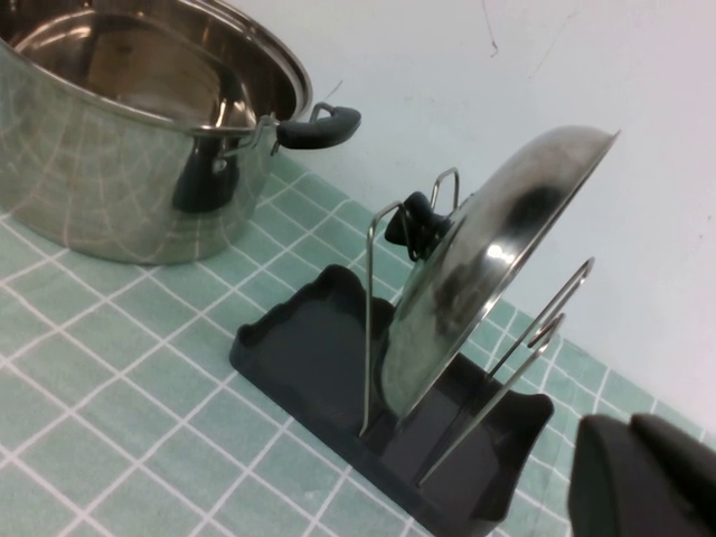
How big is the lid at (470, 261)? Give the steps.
Actual size ≈ 17.2 cm
Edges: (380, 384), (570, 127)
Size in the image = √((570 - 380)² + (384 - 127)²) = 320 px
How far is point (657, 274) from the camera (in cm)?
56.4
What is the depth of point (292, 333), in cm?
49.0
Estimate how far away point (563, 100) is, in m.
0.537
